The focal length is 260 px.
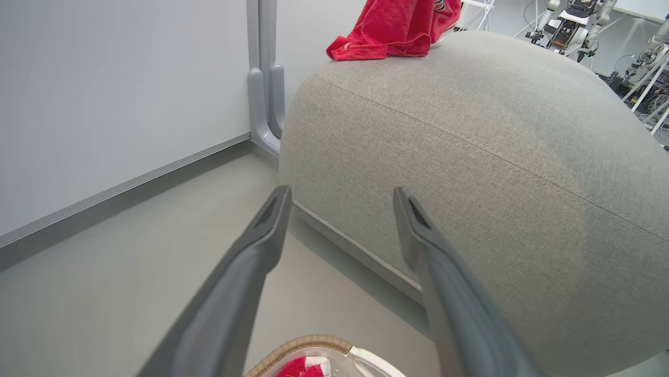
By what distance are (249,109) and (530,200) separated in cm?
61.6

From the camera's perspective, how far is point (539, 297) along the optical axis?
27.9 cm

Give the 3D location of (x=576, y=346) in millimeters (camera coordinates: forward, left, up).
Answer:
(283, -288, -178)

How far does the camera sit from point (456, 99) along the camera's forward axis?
31.5cm

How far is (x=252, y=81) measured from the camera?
595 millimetres

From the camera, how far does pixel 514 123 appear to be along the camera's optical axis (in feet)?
0.95

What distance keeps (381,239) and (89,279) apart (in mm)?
509

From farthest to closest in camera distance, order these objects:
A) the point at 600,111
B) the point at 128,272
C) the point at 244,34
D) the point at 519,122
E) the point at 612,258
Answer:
the point at 244,34, the point at 128,272, the point at 600,111, the point at 519,122, the point at 612,258

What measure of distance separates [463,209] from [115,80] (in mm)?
559

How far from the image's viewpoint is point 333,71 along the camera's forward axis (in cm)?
37.4

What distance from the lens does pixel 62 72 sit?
339 mm

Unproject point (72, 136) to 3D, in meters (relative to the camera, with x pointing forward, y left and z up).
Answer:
(0.387, 0.427, 0.101)

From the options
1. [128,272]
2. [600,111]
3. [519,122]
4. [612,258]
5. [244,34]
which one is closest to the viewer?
[612,258]

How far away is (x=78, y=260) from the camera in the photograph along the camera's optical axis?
437 millimetres

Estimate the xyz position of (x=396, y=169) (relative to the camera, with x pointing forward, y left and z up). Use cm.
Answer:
(31.9, -7.7, 3.6)

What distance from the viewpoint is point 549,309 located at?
27.8cm

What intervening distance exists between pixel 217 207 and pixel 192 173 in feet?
0.48

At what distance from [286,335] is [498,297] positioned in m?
0.32

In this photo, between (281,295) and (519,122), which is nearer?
(519,122)

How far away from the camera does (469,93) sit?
323 mm

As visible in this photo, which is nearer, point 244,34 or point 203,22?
point 203,22

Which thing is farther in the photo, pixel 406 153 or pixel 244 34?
pixel 244 34

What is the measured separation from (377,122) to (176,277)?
43.8 centimetres
